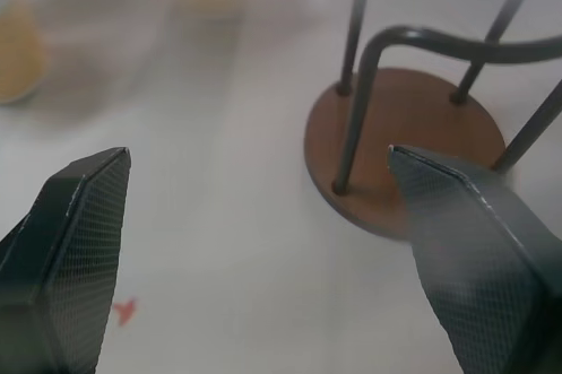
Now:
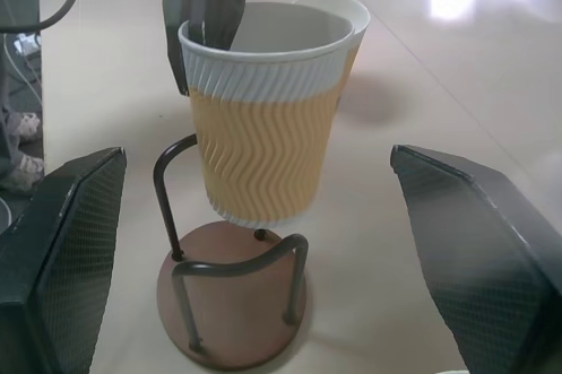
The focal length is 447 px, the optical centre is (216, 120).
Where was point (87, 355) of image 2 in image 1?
on the gripper
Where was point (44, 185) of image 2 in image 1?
on the gripper
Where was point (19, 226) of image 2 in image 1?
on the gripper
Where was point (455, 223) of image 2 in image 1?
on the gripper
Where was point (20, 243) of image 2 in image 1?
on the gripper
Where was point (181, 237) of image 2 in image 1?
hidden
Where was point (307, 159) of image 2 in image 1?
moved
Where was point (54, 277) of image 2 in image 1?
on the gripper
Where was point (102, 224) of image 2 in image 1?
on the gripper
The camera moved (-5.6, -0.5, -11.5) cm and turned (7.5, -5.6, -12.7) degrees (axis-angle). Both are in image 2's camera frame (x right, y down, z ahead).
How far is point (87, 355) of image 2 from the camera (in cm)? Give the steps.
Match in image 1: it moves with the camera, so can't triangulate
Estimated depth ≈ 7.4 cm
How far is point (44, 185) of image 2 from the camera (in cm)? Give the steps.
Match in image 1: it moves with the camera, so can't triangulate
Estimated depth ≈ 7.7 cm
